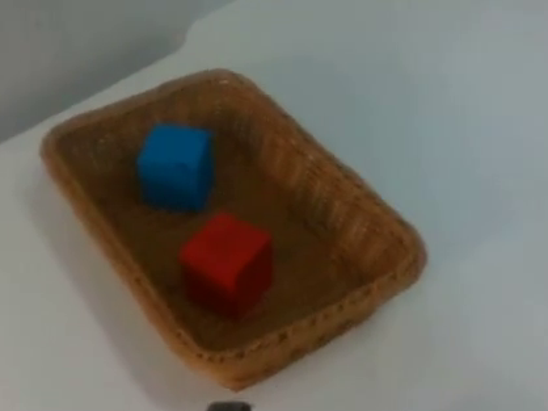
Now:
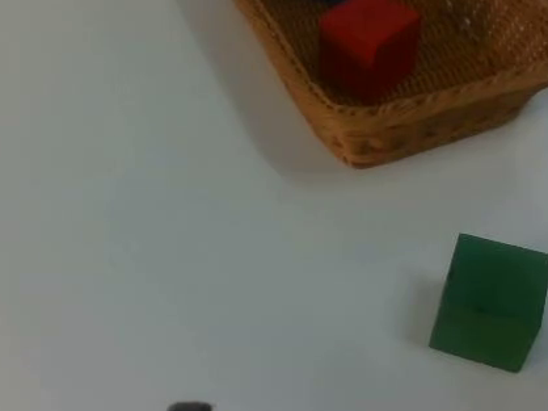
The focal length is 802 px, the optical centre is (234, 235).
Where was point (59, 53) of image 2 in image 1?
out of view
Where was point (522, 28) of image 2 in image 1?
[363, 230]
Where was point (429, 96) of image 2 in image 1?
[289, 329]
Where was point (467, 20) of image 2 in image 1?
[314, 217]
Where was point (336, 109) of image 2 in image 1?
[206, 357]
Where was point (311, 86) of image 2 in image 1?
[178, 333]
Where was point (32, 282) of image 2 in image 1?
out of view
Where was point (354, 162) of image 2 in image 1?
[232, 386]
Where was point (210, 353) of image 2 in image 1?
out of view
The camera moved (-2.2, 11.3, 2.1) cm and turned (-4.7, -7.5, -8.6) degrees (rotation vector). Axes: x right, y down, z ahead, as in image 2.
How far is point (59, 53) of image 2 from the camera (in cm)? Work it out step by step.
In image 1: out of view, so can't triangulate
Estimated depth ≈ 63.7 cm
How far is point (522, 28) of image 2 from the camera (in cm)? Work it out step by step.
In image 1: (363, 230)
Lens distortion: small
Without the rotation = (363, 230) rotated by (4.7, 7.5, 8.6) degrees = (478, 191)
Shift in y = 191 − 28 = 163 px
Pixels from centre = 191 − 235 = -44 px
Depth = (focal length × move down − pixels from centre × move ahead) / shift = (802 × 11.3 − (-44) × 2.1) / 163 = (9062.6 − (-92.4)) / 163 = 9155 / 163 = 56.2 cm
